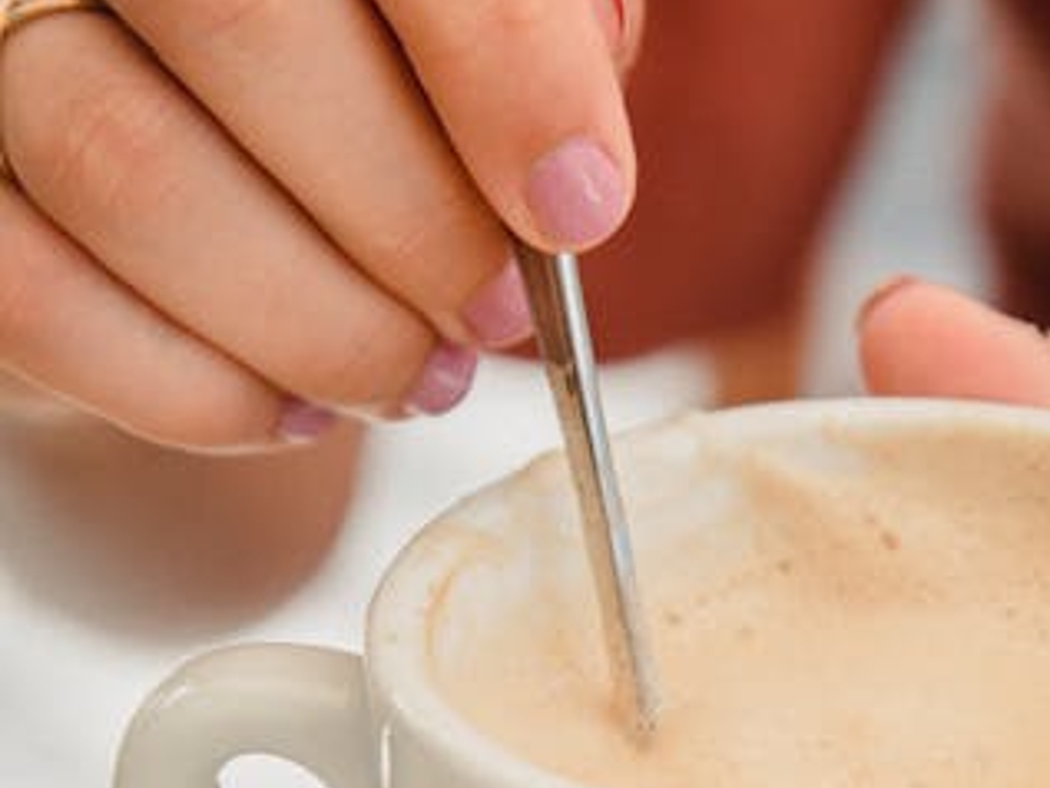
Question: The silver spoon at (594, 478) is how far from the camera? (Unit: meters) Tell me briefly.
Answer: About 0.368 m from the camera.

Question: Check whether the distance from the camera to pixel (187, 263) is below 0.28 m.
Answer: No

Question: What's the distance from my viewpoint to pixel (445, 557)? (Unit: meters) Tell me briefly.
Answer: Around 0.366 m.

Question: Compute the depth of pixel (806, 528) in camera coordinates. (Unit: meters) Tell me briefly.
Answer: 0.394 m.

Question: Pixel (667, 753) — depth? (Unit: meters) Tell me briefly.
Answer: It's 0.370 m away.

